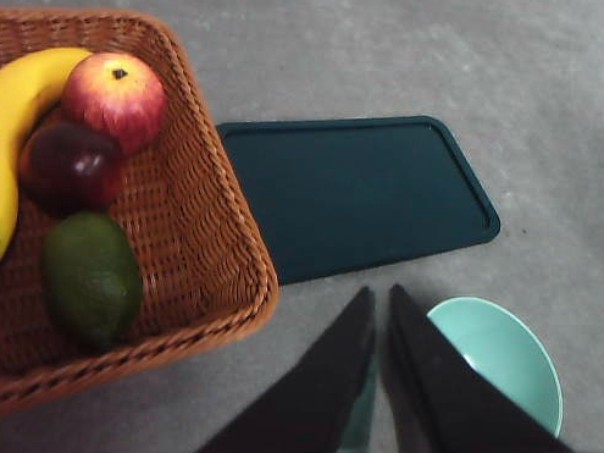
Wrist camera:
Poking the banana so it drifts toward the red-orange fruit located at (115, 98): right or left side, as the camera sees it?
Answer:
Left
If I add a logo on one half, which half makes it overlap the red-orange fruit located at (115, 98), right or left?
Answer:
Left
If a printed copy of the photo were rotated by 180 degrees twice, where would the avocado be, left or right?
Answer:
Left
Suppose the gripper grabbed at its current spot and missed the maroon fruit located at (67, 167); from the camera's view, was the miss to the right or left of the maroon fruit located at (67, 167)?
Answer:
Right
